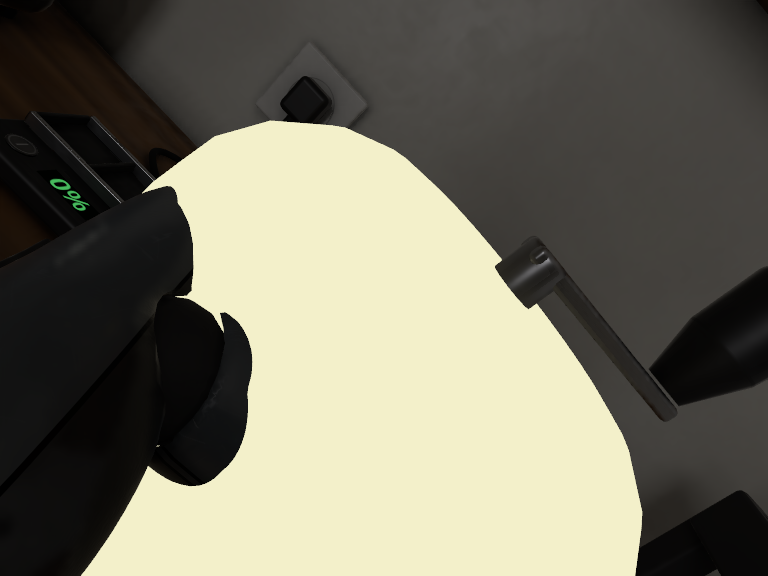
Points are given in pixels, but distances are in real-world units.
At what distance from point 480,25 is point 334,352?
491 mm

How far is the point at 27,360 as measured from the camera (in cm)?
6.1

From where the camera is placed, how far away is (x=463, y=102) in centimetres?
51.4

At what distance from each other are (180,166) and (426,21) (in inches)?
17.66

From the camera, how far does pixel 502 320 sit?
108 millimetres

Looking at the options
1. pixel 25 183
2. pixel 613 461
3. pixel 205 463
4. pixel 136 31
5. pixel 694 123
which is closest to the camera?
pixel 205 463

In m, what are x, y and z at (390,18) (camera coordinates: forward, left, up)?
(0.506, -0.006, 0.257)

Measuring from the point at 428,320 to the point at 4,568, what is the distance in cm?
6.5

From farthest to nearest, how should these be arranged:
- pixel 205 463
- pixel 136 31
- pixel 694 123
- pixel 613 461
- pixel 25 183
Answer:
1. pixel 136 31
2. pixel 694 123
3. pixel 25 183
4. pixel 613 461
5. pixel 205 463

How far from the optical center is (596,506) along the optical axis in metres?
0.102

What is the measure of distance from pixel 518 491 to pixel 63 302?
0.076 metres

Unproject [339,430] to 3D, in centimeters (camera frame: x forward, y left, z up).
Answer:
(8.4, 0.7, -2.3)

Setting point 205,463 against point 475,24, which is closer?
point 205,463

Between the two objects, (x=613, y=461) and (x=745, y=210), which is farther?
(x=745, y=210)

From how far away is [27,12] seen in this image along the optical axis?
48.0 cm

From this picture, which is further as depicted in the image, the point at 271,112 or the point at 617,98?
the point at 271,112

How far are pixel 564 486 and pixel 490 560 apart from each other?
2.0cm

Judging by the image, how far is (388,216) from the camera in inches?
4.24

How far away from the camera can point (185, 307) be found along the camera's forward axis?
0.087 m

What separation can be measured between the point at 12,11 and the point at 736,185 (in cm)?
65.7

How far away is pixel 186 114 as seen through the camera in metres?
0.561

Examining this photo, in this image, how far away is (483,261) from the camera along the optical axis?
140 mm

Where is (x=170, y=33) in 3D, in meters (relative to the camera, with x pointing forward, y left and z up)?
(0.542, 0.218, 0.260)
